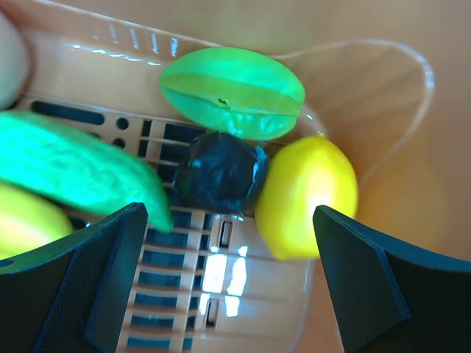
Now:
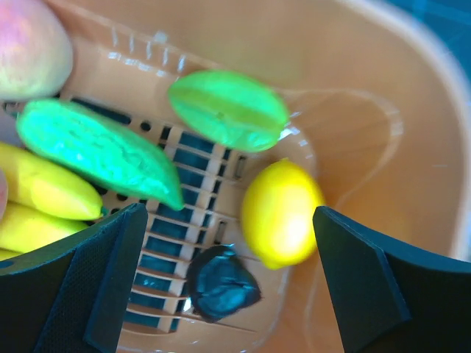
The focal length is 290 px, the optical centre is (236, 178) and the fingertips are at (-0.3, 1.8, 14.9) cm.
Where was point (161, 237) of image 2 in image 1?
[158, 251]
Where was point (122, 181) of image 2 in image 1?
[95, 203]
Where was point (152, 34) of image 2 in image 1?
[134, 19]
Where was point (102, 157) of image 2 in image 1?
[68, 177]
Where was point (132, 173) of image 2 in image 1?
[105, 193]
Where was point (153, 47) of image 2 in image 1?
[138, 33]
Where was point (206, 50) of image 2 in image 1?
[197, 27]
